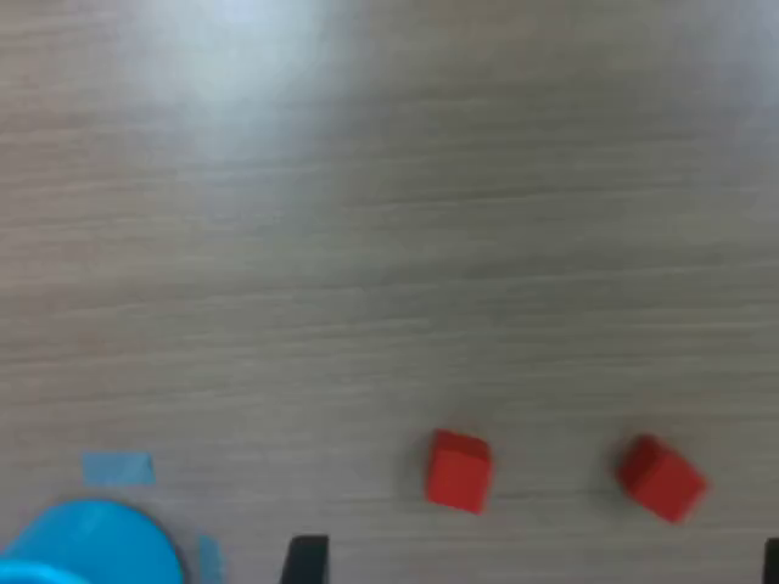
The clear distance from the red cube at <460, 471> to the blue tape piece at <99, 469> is 13.2 cm.
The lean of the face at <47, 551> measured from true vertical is 9 degrees.
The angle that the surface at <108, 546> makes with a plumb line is 6 degrees.
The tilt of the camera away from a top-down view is 10 degrees.
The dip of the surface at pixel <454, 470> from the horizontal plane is 11 degrees.
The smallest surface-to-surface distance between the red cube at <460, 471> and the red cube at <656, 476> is 5.9 cm.
